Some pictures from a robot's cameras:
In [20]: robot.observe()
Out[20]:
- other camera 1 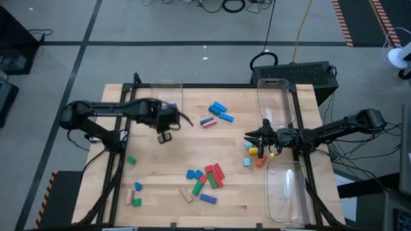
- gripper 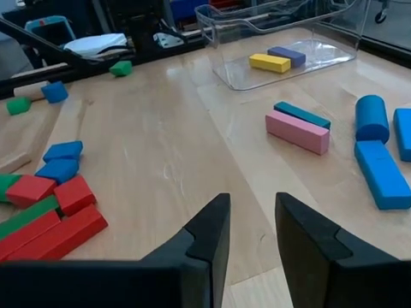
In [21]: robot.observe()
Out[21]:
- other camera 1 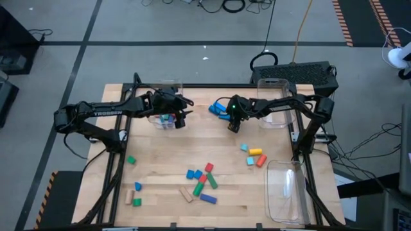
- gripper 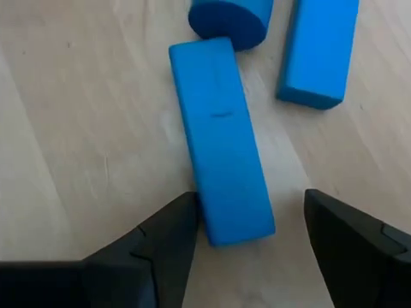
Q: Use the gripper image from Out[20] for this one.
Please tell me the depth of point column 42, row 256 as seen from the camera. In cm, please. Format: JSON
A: {"estimate_cm": 23.3}
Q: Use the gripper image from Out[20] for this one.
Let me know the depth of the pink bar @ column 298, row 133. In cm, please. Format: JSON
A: {"estimate_cm": 28.7}
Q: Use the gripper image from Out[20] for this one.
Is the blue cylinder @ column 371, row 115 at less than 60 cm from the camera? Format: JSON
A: {"estimate": true}
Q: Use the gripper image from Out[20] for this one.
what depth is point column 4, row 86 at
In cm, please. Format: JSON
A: {"estimate_cm": 61.3}
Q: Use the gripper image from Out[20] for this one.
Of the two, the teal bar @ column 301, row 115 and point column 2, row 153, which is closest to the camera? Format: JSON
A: {"estimate": "teal bar @ column 301, row 115"}
